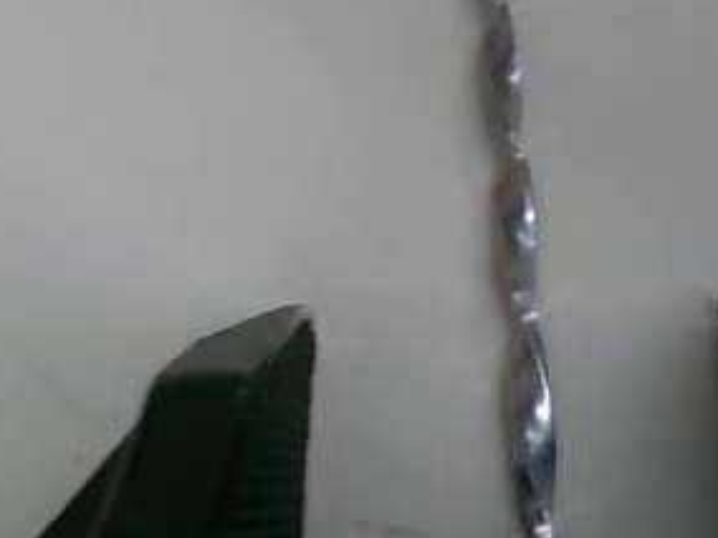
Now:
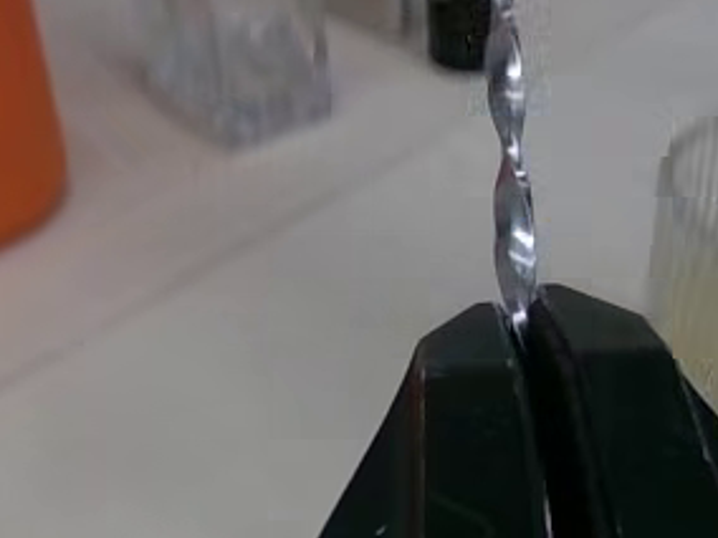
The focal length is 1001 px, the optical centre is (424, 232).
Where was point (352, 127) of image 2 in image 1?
out of view
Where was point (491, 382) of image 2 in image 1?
on the gripper
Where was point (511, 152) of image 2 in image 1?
moved
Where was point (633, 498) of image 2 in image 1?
on the gripper
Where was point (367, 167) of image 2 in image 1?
out of view
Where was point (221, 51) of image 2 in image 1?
out of view
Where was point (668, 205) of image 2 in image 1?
out of view
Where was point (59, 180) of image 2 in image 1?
out of view
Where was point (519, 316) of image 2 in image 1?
on the gripper
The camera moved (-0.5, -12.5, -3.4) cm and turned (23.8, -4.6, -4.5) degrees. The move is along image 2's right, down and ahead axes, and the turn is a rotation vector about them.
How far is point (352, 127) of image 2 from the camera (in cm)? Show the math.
Match in image 1: out of view, so can't triangulate
Depth ≈ 44.2 cm
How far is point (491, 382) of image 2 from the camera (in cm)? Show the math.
Match in image 1: it moves with the camera, so can't triangulate
Depth ≈ 7.3 cm
